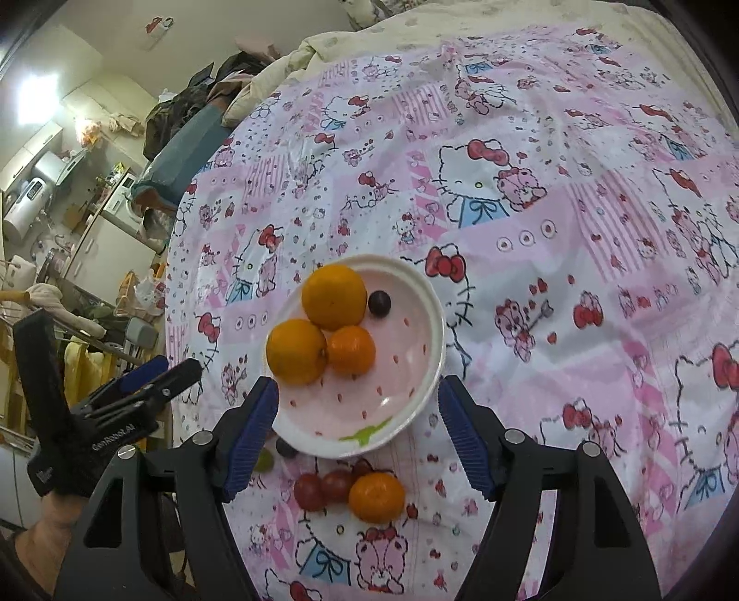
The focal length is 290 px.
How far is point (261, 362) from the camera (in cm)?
31.0
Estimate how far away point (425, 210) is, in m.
0.288
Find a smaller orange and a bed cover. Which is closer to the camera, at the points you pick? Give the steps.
Smaller orange: pixel (350, 345), depth ≈ 23.8 cm
Bed cover: pixel (560, 191), depth ≈ 19.9 cm
Depths: 19.9 < 23.8
Answer: bed cover
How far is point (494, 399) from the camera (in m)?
0.190
